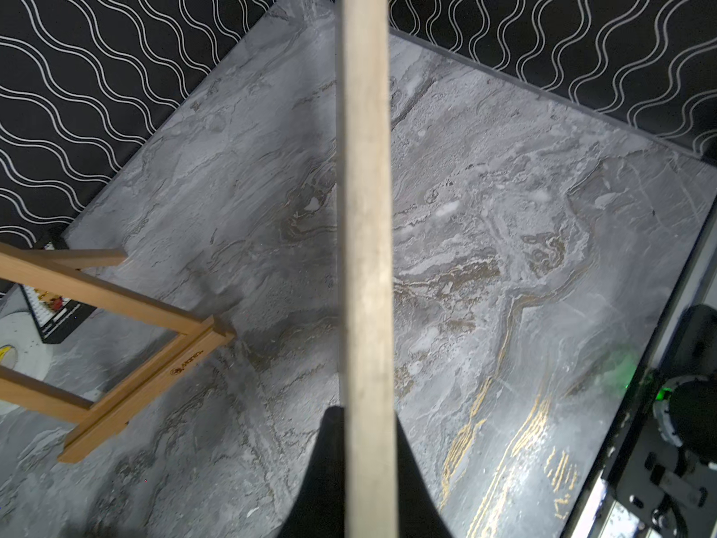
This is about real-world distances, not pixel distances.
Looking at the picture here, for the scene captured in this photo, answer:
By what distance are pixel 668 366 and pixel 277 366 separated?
1.308ft

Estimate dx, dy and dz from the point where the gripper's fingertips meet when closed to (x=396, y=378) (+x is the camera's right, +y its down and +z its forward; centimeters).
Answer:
(3.8, 6.4, 23.4)

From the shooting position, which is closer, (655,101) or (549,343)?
(549,343)

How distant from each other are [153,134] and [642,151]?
693 millimetres

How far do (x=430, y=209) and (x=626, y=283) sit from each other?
221 millimetres

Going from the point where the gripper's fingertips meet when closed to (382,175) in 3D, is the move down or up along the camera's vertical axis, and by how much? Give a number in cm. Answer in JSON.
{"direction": "up", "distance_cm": 6.1}

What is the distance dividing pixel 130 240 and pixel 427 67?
0.491m

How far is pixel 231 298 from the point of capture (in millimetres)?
393

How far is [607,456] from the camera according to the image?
0.280m

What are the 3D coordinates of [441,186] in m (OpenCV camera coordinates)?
(0.107, -0.099, 0.377)

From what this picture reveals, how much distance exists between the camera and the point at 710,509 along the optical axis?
0.819ft

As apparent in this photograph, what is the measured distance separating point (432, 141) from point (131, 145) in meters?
0.464

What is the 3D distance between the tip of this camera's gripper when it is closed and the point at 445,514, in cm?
27.2

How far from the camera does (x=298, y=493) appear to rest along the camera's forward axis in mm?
65

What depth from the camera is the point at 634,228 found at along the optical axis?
32.2 centimetres

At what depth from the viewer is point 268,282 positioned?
38.9cm

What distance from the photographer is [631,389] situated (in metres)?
0.288

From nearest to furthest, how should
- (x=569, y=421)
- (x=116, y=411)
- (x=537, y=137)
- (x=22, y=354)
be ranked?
(x=569, y=421), (x=116, y=411), (x=537, y=137), (x=22, y=354)

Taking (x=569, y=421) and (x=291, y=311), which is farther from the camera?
(x=291, y=311)

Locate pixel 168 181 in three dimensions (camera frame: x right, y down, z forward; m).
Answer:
(-0.285, -0.124, 0.461)

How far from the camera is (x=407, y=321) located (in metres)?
0.344

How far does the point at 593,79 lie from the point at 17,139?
74.2 cm

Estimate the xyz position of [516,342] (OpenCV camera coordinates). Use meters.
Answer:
(0.169, 0.072, 0.317)

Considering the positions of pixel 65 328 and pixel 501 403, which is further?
pixel 65 328

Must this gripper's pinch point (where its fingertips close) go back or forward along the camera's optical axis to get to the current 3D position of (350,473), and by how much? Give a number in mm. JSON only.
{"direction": "back", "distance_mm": 42}

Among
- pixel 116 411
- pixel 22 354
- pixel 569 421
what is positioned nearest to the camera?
pixel 569 421

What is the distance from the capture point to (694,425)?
9.25 inches
